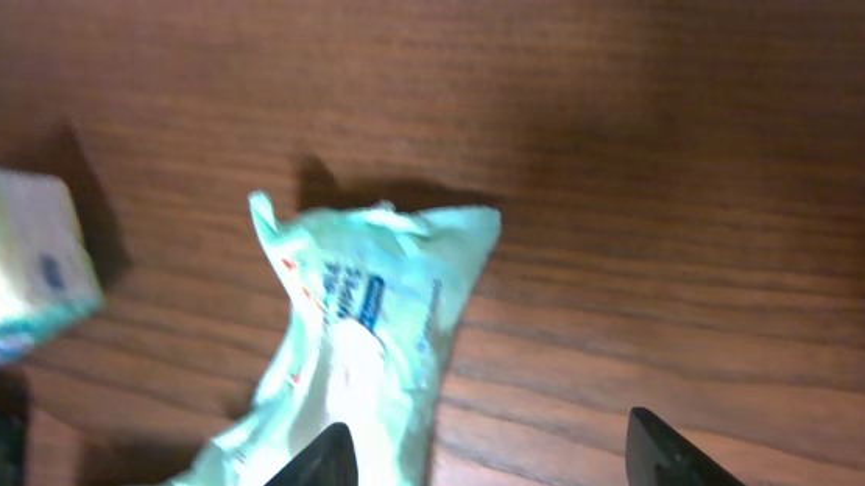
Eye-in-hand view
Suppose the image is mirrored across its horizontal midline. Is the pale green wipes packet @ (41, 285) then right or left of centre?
left
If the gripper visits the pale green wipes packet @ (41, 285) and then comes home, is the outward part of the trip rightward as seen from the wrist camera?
no
